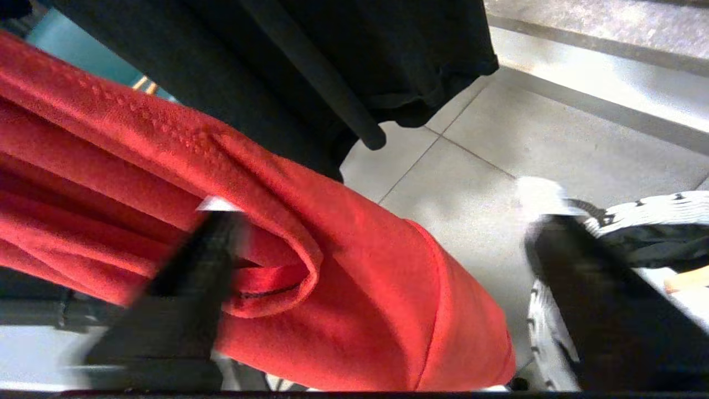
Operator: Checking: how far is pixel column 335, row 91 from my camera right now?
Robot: 43.4 cm or so.
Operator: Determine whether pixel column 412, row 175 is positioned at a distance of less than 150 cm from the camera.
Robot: yes
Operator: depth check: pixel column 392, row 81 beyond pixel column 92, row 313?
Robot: yes
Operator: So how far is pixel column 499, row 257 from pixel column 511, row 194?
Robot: About 17.0 cm, straight-line.
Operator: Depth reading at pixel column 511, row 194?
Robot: Pixel column 511, row 194 sits about 92.8 cm away.
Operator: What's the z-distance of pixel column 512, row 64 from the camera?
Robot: Pixel column 512, row 64 sits about 101.4 cm away.
